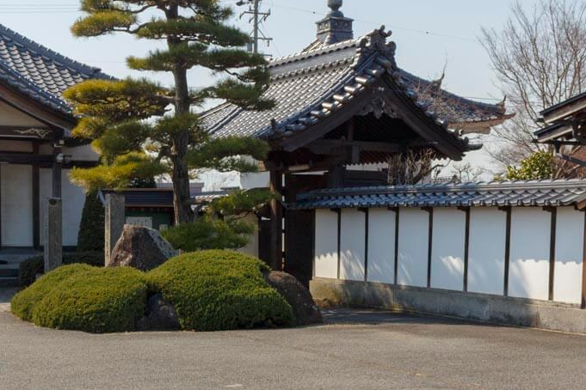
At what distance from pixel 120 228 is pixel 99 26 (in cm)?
338

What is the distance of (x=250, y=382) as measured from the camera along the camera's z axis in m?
8.15

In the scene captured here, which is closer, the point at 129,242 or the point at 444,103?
the point at 129,242

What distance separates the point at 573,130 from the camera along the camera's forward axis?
13.8 m

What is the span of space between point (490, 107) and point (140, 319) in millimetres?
18079

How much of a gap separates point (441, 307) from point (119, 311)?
5532mm

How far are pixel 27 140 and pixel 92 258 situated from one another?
3.59 m

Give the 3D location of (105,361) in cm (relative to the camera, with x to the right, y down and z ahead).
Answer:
(-196, 174, 908)

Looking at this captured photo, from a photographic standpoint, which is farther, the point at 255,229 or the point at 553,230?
the point at 255,229

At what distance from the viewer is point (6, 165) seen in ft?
68.0

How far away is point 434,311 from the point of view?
1454cm

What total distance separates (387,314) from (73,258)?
7.38 metres

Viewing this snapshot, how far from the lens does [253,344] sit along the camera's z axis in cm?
1062

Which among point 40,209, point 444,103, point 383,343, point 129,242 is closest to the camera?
point 383,343

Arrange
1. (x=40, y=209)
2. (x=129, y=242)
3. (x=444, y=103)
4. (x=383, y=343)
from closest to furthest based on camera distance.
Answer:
(x=383, y=343) → (x=129, y=242) → (x=40, y=209) → (x=444, y=103)

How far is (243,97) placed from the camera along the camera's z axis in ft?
48.5

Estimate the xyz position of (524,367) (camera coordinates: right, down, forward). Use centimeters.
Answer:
(242, 181, 945)

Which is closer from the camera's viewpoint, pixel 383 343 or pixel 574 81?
pixel 383 343

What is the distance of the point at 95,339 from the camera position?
420 inches

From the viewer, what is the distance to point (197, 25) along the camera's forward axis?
570 inches

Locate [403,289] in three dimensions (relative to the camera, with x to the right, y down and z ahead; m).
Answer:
(1.85, 1.61, 15.15)

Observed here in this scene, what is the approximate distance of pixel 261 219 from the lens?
59.9ft

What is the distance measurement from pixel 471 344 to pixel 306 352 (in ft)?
7.36
